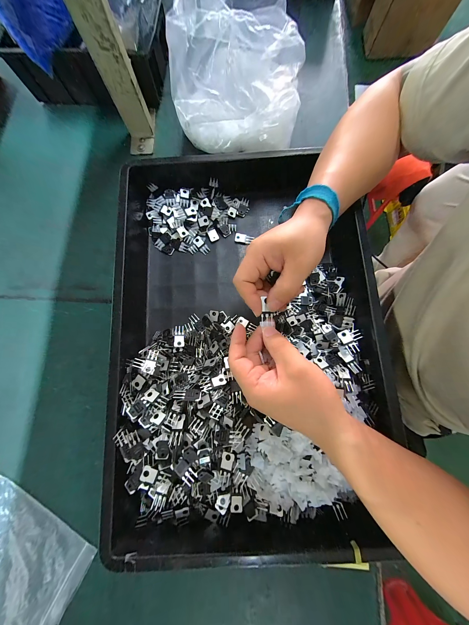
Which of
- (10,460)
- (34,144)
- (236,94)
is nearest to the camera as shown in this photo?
(236,94)

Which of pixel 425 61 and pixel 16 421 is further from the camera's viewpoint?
pixel 16 421

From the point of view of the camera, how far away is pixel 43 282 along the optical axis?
1.204 ft

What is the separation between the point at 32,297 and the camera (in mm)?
363

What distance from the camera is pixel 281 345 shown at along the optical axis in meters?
0.202

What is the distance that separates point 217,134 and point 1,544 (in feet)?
2.431

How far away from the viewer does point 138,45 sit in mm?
388

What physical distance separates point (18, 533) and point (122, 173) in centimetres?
57.0

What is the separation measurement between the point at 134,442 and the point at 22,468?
0.788 feet

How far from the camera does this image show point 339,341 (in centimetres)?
29.7

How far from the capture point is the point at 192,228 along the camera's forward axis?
361 millimetres

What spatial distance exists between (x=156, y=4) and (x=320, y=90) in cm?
34.9

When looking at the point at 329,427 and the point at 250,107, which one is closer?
the point at 329,427

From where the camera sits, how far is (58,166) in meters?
0.413

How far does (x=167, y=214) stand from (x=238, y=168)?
143mm

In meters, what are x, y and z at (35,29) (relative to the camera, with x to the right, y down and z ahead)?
(-0.337, -0.479, 0.343)

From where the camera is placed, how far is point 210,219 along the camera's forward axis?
356mm

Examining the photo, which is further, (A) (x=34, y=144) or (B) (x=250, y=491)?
(A) (x=34, y=144)

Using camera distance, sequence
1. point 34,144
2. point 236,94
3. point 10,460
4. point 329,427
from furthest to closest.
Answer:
point 34,144, point 10,460, point 236,94, point 329,427

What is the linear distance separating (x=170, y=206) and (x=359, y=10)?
2513 millimetres

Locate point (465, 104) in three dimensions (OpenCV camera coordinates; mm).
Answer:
(223, -202, 196)

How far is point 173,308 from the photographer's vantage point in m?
0.351

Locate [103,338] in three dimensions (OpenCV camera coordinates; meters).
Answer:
(-0.225, 0.045, 0.348)
